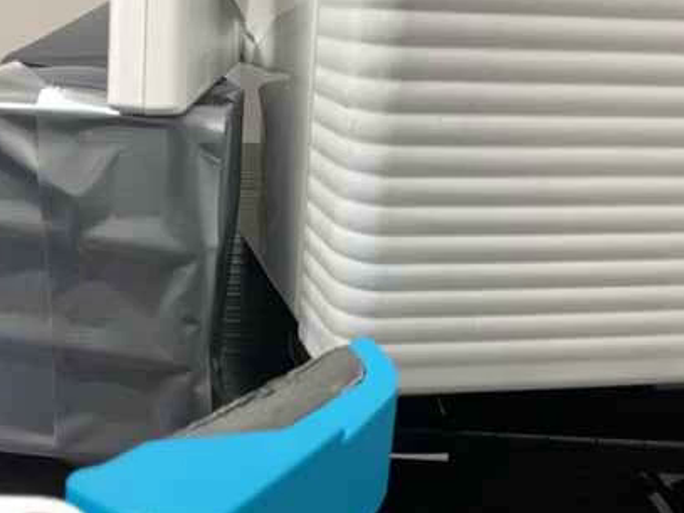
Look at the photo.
Operator: Please determine how far apart point (128, 335) and point (617, 401) are. Measure in centimeters. A rough figure will do.
Robot: Best guess: 18 cm.
Operator: Guess how far point (120, 189) is from the lens. Measure in centimeters. A rough figure will do.
Robot: 20 cm or so.
Operator: For this image, determine the depth of point (617, 401). Measure in centimeters. A rough figure will do.
Robot: 28 cm from the camera.
